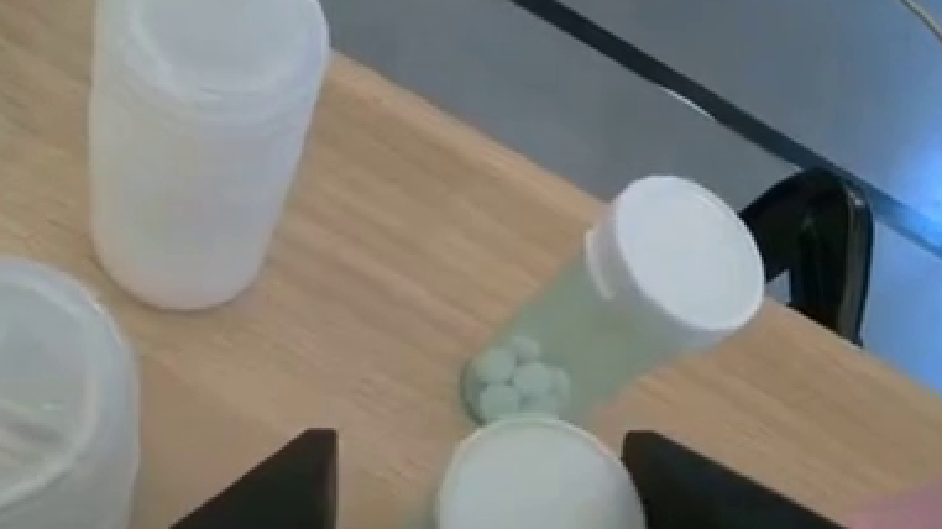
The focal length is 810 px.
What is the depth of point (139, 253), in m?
0.134
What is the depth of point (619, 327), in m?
0.120
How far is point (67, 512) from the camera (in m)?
0.083
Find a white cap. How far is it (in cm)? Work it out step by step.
Pixel: (673, 250)
Endpoints: (609, 207), (753, 315)
Apparent size = √((753 - 609)² + (315 - 207)²) = 180 px
Actual size ≈ 2.6 cm
Depth = focal length × actual size / apparent size = 810 × 2.6 / 180 = 11.7 cm
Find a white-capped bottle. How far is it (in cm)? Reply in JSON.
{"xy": [211, 30], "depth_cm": 10.6}
